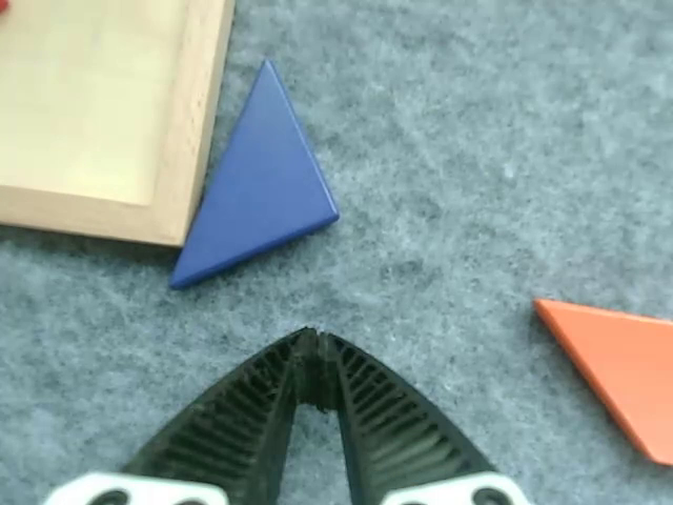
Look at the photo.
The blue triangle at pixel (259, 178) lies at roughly 12.4 cm from the camera.
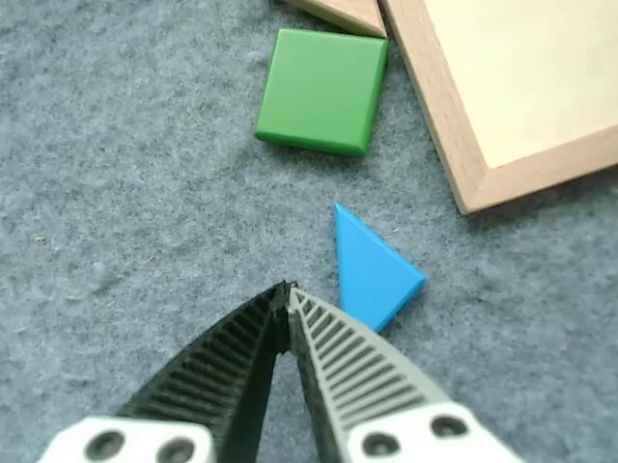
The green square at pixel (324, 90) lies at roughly 13.2 cm from the camera.
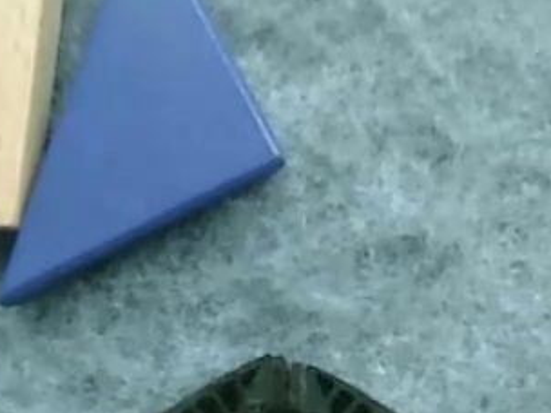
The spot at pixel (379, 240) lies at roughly 13.0 cm from the camera.
